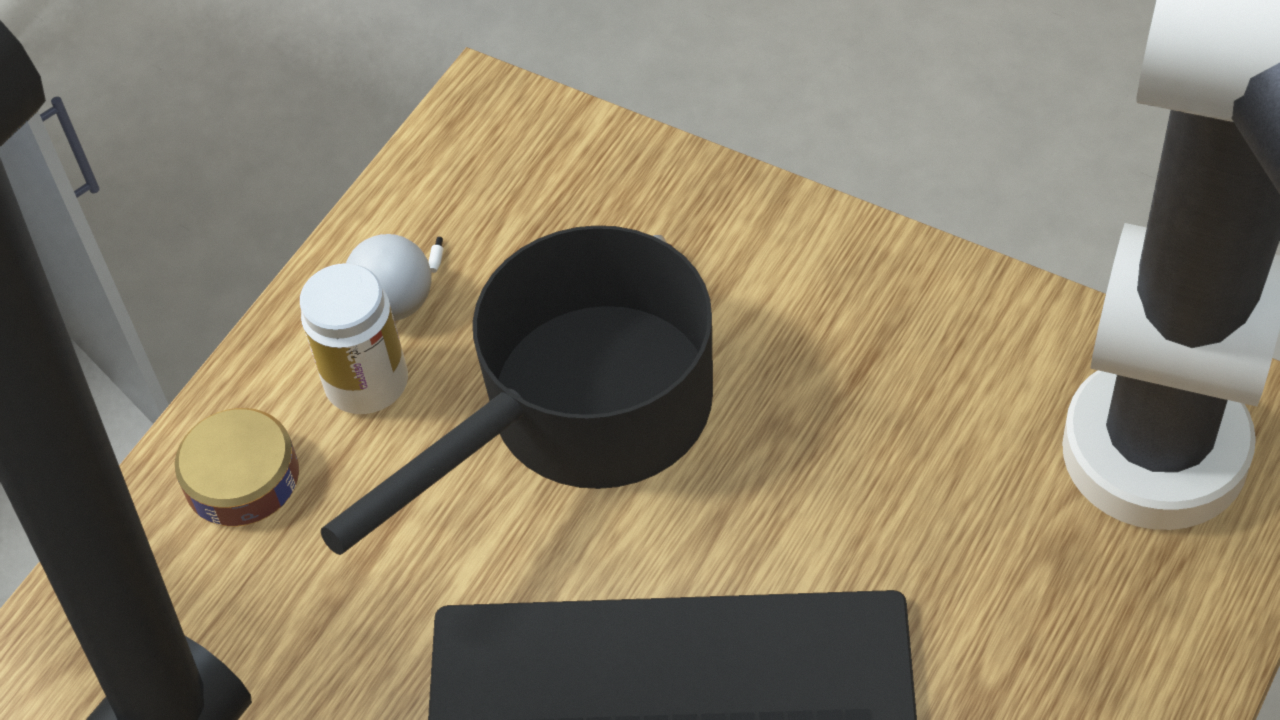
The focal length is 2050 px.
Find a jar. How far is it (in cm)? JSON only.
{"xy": [353, 338], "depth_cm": 145.2}
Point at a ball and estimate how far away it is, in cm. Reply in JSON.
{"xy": [396, 271], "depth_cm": 152.9}
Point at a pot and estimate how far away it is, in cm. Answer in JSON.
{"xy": [575, 356], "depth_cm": 154.2}
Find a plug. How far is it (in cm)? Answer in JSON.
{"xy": [436, 255], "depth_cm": 160.1}
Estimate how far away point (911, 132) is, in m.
2.76
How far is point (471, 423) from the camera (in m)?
1.40
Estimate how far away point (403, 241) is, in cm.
154.6
